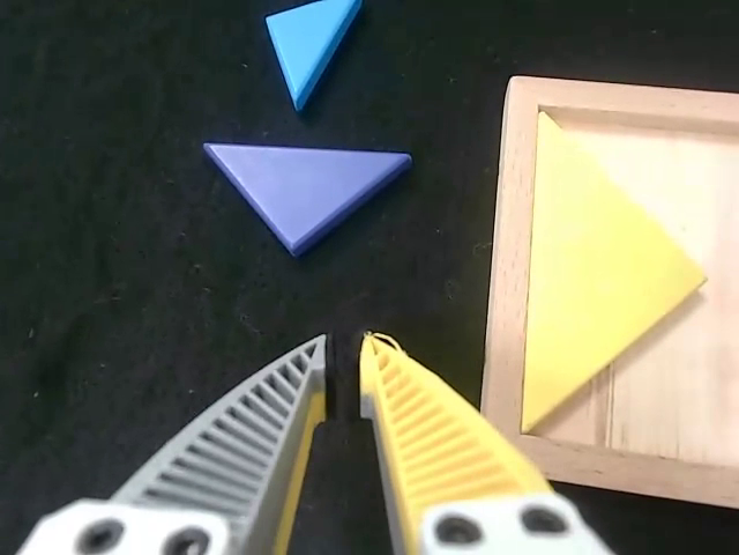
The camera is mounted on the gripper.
Query: Report the point-to-point distance between the purple triangle at (306,190) and the point at (305,175). Measure in cm.
Result: 0.5
Query: How much distance separates the camera from the point at (305,175) in cm?
Result: 15.9
Query: The point at (198,59) from the light blue triangle at (308,39), distance in cm?
Result: 4.1
Query: Compared with the light blue triangle at (308,39), is the point at (567,327) farther from the camera? Write 1 for yes and 0 for no.
Result: 0
Query: Could you work out the distance between the point at (567,327) and the point at (531,246) in cm?
Result: 2.5
Query: how far away is the purple triangle at (306,190) from the camera in this shot
Measure in cm.
Result: 15.8
Query: From where the camera is, is the point at (198,59) the more distant one compared to the point at (531,246)? Write 1 for yes and 0 for no.
Result: 1
Query: Say the depth of the point at (71,113). Measure in cm.
Result: 18.1
